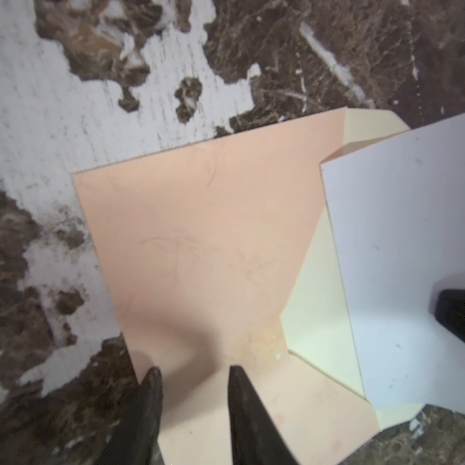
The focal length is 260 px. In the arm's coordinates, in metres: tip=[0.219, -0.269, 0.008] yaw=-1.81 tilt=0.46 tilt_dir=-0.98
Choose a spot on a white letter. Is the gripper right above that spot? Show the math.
White letter: at (435, 241)
Spot straight below the gripper: (186, 370)
Gap right in the image: about 0.105 m
Gap up in the image: about 0.044 m
Image right, in the arm's axes = (cos(yaw), sin(yaw)) = (cos(-1.81), sin(-1.81)) = (-0.237, -0.972)
Image up, in the arm's axes = (-sin(yaw), cos(yaw)) = (0.972, -0.237)
Move = gap right * image right + gap up * image up = 0.105 * (-0.237, -0.972) + 0.044 * (0.972, -0.237) = (0.018, -0.112) m
New position = tip + move = (0.219, -0.269) + (0.018, -0.112) = (0.237, -0.381) m
Distance to move = sqrt(0.018^2 + (-0.112)^2) = 0.113 m
Lined up (within 0.02 m)? 0.113 >= 0.02, so no
